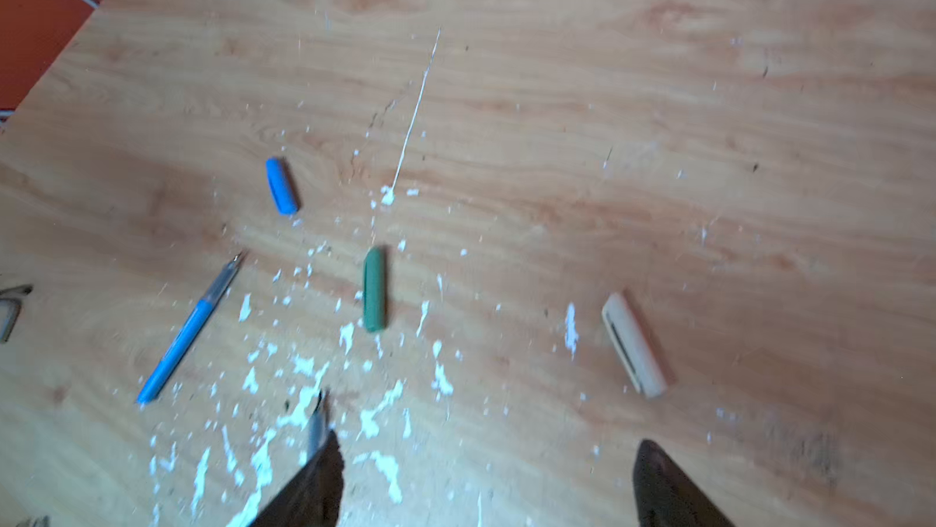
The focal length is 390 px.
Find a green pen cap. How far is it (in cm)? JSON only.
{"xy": [374, 290], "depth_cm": 28.3}
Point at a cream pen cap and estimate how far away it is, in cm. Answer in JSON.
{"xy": [633, 344], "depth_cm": 23.3}
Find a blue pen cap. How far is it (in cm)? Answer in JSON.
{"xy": [281, 186], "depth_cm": 33.9}
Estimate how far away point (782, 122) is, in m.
0.273
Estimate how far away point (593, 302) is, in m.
0.257
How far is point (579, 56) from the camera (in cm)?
33.2
